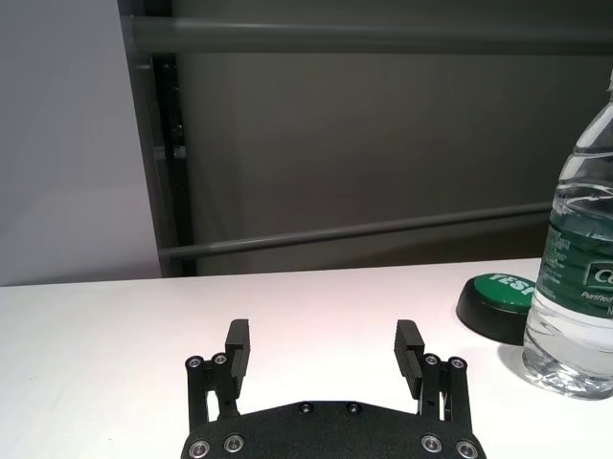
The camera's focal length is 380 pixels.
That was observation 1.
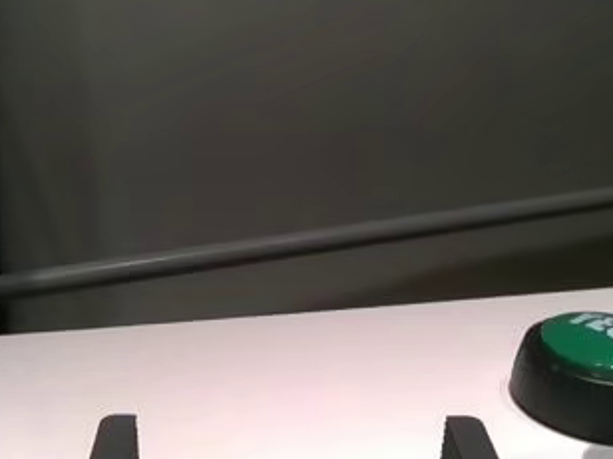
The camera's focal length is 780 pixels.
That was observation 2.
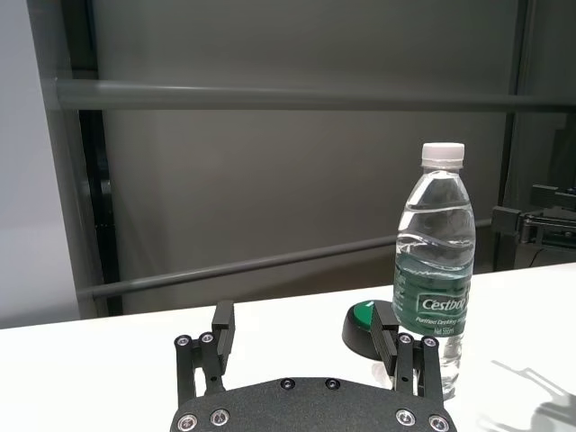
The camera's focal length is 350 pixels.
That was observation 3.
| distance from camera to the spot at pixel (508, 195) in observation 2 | 102.8 cm |
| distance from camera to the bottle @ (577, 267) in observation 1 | 23.8 cm |
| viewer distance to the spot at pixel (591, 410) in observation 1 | 25.2 cm |
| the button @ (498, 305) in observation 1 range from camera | 31.7 cm |
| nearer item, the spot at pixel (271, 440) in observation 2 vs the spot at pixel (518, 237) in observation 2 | the spot at pixel (271, 440) in observation 2 |
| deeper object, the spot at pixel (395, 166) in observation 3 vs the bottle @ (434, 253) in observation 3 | the spot at pixel (395, 166) in observation 3 |
